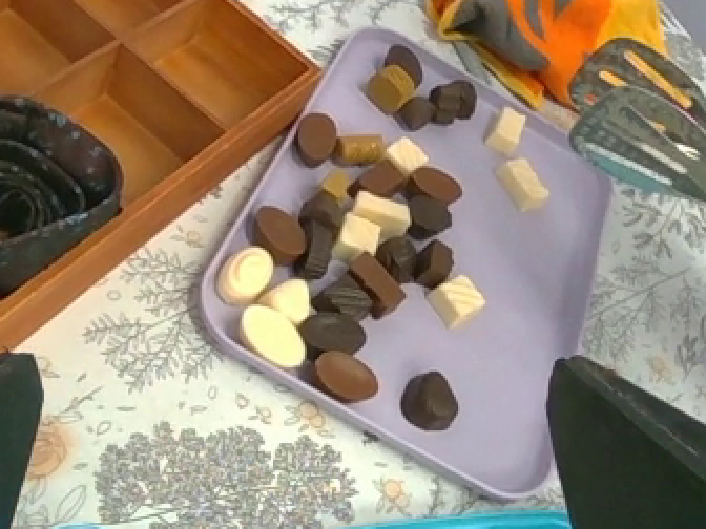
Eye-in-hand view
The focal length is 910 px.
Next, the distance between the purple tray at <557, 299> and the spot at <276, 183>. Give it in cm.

19.8 centimetres

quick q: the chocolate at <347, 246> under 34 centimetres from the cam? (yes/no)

no

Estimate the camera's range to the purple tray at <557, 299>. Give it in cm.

59.4 centimetres

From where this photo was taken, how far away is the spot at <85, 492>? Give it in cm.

40.8 centimetres

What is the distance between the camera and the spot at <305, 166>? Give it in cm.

56.5 centimetres

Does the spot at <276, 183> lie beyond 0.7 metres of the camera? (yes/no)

no

